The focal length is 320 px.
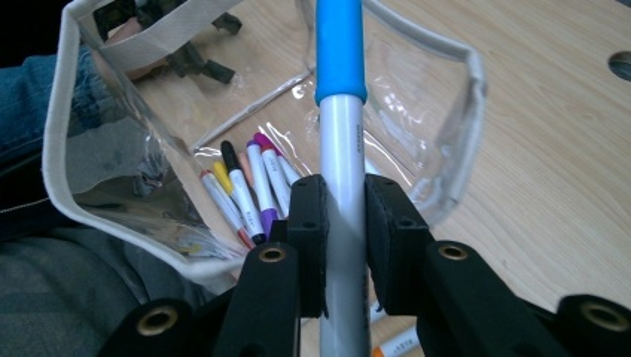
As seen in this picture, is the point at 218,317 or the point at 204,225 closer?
the point at 218,317

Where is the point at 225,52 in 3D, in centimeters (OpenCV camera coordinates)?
(-13.1, -18.4, 47.3)

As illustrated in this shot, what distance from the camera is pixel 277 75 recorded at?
0.442 metres

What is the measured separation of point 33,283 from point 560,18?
2.224 feet

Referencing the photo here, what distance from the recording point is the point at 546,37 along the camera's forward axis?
0.418 metres

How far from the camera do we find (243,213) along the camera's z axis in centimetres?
33.8

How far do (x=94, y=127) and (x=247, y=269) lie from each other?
20.5 centimetres

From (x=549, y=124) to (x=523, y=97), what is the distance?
0.144 feet

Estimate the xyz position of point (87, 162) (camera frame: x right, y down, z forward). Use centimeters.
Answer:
(-13.8, -0.9, 19.4)

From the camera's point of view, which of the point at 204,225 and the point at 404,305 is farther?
the point at 204,225

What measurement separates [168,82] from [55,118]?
306 mm

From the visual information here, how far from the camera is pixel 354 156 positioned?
0.106m

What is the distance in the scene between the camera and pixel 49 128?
174 mm

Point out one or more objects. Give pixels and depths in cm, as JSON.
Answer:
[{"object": "blue-capped marker", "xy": [341, 134], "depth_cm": 10.8}]

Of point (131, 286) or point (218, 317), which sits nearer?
point (218, 317)

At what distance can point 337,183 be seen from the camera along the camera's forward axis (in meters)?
0.101

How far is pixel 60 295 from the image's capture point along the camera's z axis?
0.982 feet

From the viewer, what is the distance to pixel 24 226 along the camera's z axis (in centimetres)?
34.6
